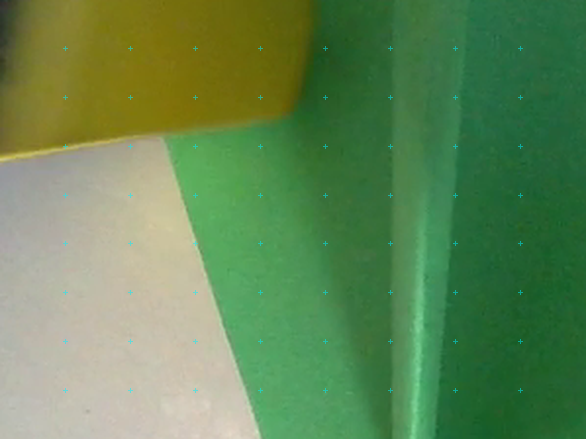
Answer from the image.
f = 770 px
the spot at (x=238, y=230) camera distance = 11.2cm
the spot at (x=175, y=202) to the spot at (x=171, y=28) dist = 5.3cm
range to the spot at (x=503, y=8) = 9.4cm
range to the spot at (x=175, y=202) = 11.7cm
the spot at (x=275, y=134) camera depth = 11.0cm
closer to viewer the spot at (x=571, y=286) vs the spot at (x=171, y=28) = The spot at (x=171, y=28)
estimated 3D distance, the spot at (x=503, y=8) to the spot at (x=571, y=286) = 3.5cm
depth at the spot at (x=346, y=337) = 10.4cm
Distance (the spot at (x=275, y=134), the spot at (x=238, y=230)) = 1.5cm
